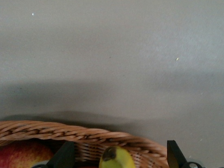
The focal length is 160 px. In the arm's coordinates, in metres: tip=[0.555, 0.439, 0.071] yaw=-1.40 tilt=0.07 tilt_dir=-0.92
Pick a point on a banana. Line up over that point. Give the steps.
Banana: at (118, 167)
Spot straight below the gripper: (120, 143)
Error right in the image ≈ -0.002 m
Error up in the image ≈ -0.012 m
Image right, in the arm's axes = (cos(yaw), sin(yaw)) = (cos(-1.40), sin(-1.40)) = (0.170, -0.985)
Image up, in the arm's axes = (-sin(yaw), cos(yaw)) = (0.985, 0.170)
Move = error right * image right + error up * image up = -0.002 * (0.170, -0.985) + (-0.012) * (0.985, 0.170) = (-0.012, 0.000) m
Goal = tip + move = (0.555, 0.439) + (-0.012, 0.000) = (0.543, 0.439) m
Length of the move = sqrt((-0.012)^2 + 0.000^2) = 0.012 m
Lined up already (within 0.02 m)? 0.012 < 0.02, so yes
